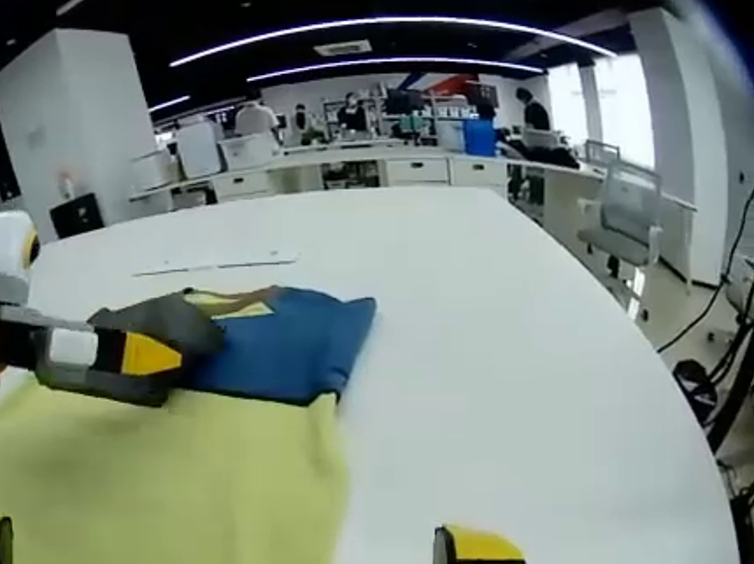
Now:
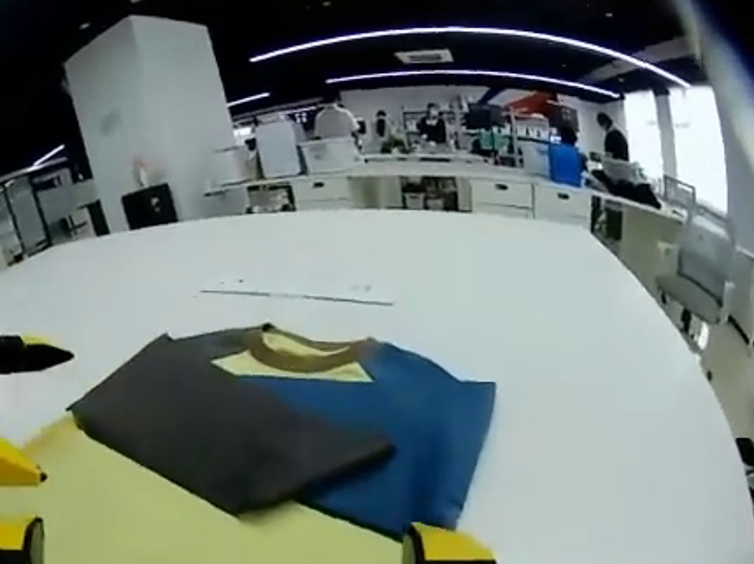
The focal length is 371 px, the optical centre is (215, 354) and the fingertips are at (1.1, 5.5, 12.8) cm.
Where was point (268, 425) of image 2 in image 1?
[190, 355]
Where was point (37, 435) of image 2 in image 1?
[3, 402]
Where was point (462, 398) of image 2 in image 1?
[345, 314]
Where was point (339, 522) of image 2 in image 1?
[250, 407]
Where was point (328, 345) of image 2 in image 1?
[238, 295]
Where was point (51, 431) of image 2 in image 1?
[16, 395]
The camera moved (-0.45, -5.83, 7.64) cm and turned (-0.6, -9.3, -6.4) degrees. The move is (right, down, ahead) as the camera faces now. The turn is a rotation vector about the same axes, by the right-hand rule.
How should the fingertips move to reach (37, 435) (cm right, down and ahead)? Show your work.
In image 1: (3, 402)
Lens distortion: too large to triangulate
Depth by eye ≈ 31.8 cm
Right of the camera ≈ -16.9 cm
Down from the camera ≈ 7.7 cm
From the fingertips = (right, down, depth) − fingertips = (-16.9, 7.7, 31.8) − (1.1, 5.5, 12.8) = (-18.0, 2.2, 19.0) cm
Would closing now pinch that exact spot? no
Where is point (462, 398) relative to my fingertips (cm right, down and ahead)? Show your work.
In image 1: (345, 314)
Lens distortion: too large to triangulate
Depth by eye ≈ 23.1 cm
Right of the camera ≈ 18.4 cm
Down from the camera ≈ 3.3 cm
From the fingertips = (right, down, depth) − fingertips = (18.4, 3.3, 23.1) − (1.1, 5.5, 12.8) = (17.3, -2.2, 10.3) cm
Would closing now pinch that exact spot? no
